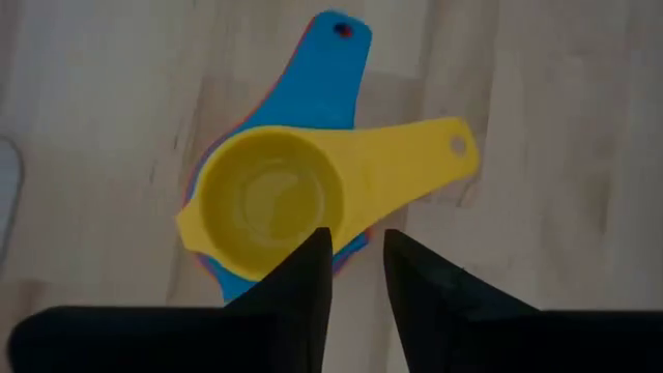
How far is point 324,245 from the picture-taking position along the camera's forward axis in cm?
9.2

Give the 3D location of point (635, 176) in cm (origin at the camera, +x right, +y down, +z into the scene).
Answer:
(22.0, -1.0, 24.1)

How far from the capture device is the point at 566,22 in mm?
241

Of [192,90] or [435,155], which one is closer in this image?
[435,155]

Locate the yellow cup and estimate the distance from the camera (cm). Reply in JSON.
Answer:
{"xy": [271, 202], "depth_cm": 16.5}

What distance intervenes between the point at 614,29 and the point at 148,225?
0.352 m

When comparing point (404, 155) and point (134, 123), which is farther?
point (134, 123)

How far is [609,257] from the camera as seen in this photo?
0.778ft

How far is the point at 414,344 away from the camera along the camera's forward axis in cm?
8.1

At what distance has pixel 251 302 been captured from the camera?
2.36 inches

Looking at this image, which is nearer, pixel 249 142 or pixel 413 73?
pixel 249 142

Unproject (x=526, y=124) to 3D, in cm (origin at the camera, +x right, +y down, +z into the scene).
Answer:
(13.6, -4.6, 23.5)

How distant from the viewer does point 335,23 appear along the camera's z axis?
0.564 feet

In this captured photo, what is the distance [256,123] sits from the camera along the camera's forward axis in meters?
0.152

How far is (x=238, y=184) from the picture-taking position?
161 millimetres

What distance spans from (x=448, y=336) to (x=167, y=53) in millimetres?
225

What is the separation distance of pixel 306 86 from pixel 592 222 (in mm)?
225

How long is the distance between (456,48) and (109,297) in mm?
276
